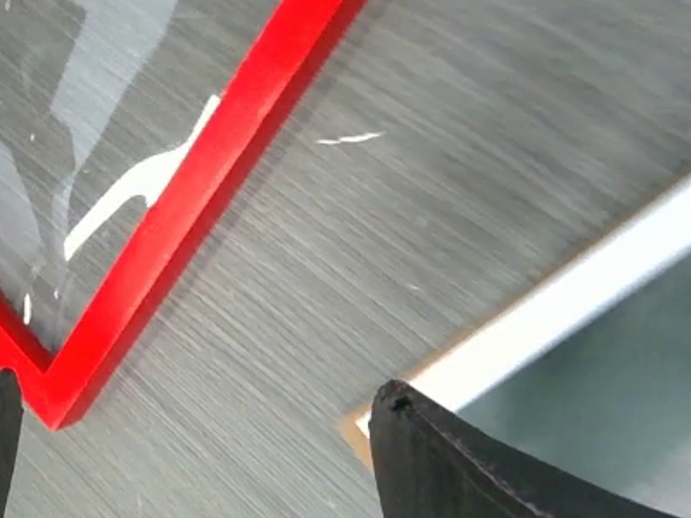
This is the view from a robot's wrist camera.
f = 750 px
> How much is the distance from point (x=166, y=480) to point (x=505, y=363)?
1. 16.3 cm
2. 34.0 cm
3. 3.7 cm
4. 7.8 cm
1
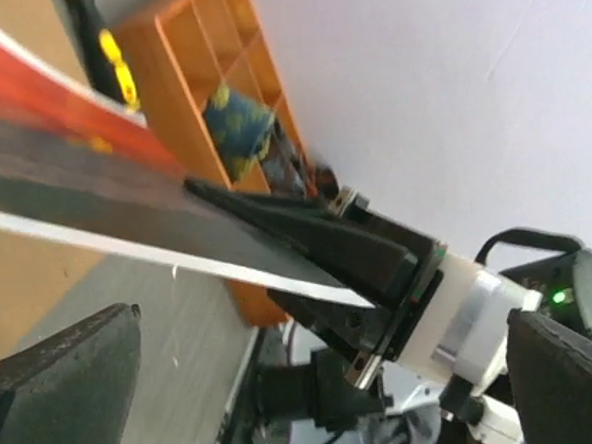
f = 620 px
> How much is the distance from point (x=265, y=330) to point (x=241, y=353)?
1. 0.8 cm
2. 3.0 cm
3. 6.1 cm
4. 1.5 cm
3
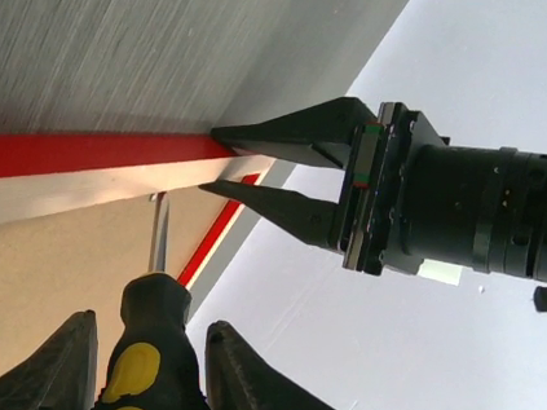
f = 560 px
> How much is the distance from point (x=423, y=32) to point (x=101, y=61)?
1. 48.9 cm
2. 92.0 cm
1
